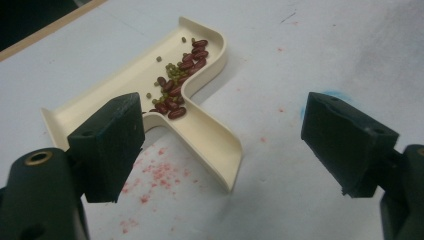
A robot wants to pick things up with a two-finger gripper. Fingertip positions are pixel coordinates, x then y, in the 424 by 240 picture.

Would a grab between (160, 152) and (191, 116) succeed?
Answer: Yes

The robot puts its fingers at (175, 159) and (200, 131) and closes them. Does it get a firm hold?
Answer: Yes

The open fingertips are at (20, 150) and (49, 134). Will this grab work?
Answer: No

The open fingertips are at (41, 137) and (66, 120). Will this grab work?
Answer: Yes

